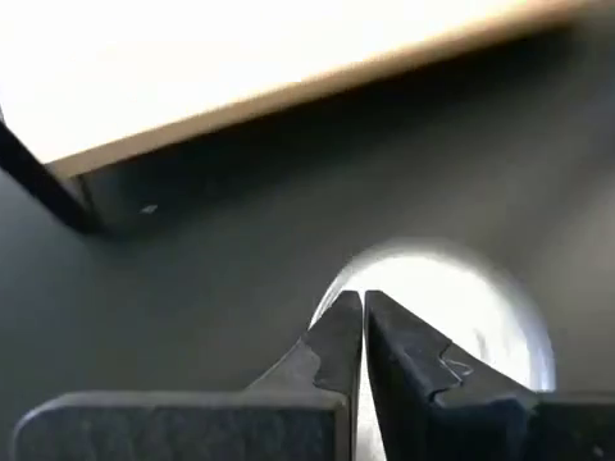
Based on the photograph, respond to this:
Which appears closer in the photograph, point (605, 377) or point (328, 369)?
point (328, 369)

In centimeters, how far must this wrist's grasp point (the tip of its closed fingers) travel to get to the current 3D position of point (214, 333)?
8.2

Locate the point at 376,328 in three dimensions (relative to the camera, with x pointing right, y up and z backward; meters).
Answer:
(0.014, -0.020, -0.085)

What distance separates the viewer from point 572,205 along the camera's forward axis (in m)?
0.205

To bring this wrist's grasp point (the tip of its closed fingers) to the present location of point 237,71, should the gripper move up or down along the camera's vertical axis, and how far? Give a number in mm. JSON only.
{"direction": "up", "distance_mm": 85}

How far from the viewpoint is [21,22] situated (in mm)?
171

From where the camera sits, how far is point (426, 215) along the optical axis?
0.198m

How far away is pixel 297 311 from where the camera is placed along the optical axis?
0.175 m

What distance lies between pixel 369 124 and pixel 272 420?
198 mm

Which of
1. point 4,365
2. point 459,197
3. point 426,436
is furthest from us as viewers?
point 459,197

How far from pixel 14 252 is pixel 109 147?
6.7cm

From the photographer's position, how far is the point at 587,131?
0.225m

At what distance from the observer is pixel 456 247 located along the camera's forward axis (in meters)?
0.192

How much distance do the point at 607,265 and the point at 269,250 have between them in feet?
0.535

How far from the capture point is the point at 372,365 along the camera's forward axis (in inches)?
3.55

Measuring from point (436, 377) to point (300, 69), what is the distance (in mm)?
145

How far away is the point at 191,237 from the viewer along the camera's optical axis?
18.4 cm

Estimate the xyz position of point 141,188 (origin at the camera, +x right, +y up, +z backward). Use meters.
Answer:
(-0.076, 0.019, -0.192)

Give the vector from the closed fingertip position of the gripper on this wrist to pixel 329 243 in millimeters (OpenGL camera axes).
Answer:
(-5, 14, -80)

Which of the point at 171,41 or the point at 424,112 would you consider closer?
the point at 171,41

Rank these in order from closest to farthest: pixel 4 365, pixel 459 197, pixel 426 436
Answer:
1. pixel 426 436
2. pixel 4 365
3. pixel 459 197

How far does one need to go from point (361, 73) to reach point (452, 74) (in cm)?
8.2

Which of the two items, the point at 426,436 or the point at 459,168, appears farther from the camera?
the point at 459,168

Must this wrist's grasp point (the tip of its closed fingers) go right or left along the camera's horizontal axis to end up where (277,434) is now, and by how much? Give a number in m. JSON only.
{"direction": "left", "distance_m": 0.017}

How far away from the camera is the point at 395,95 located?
225 mm

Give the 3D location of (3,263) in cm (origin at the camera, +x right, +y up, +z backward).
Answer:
(-12.5, -1.3, -17.4)

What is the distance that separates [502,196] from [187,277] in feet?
0.512
